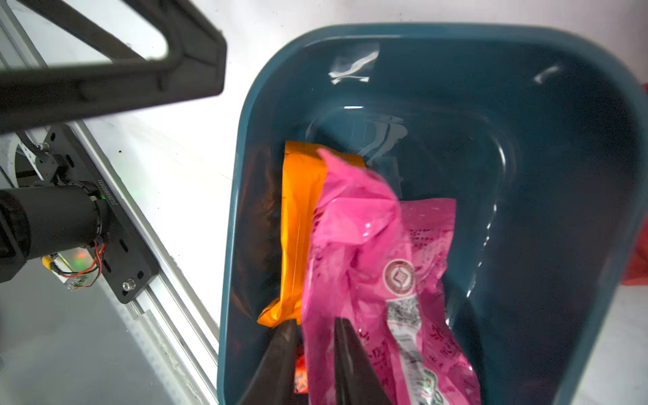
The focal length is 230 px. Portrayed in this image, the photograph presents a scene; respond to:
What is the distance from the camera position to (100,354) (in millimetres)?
289

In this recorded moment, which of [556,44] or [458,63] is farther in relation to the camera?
[458,63]

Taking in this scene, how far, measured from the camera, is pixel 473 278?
148mm

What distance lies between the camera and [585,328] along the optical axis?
0.086 metres

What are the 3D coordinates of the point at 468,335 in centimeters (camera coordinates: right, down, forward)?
(9.9, 8.1, 14.8)

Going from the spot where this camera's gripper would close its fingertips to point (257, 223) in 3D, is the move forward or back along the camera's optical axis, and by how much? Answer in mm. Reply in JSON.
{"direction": "forward", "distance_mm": 51}

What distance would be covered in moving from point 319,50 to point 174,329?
289 mm

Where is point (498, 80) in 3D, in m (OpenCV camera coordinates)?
(0.082, -0.051, 0.102)

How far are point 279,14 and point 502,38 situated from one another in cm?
14.6

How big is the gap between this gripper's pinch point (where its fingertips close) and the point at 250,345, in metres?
0.095

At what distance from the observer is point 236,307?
0.142m

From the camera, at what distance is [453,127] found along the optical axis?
0.141m

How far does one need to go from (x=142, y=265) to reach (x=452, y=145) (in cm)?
29.9

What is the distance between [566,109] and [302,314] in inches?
5.22

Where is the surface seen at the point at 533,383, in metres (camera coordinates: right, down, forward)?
(0.098, 0.077, 0.103)

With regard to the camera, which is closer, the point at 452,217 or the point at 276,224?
the point at 452,217

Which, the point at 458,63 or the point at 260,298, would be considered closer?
the point at 458,63

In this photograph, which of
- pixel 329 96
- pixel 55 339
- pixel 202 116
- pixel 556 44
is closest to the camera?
pixel 556 44

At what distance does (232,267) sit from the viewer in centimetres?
13.2

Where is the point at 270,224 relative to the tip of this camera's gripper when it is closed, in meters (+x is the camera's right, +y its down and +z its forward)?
(-0.034, -0.036, 0.063)

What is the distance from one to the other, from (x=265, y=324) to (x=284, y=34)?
19.7 cm

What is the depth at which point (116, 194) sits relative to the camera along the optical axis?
245mm

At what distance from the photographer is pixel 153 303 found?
25.4 cm

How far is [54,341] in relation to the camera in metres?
0.315

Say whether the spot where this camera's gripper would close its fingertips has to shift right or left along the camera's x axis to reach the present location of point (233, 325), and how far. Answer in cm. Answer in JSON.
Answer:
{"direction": "left", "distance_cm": 5.4}

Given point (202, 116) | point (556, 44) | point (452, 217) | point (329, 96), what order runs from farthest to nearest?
point (202, 116) → point (329, 96) → point (452, 217) → point (556, 44)

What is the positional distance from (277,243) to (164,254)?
5.88 inches
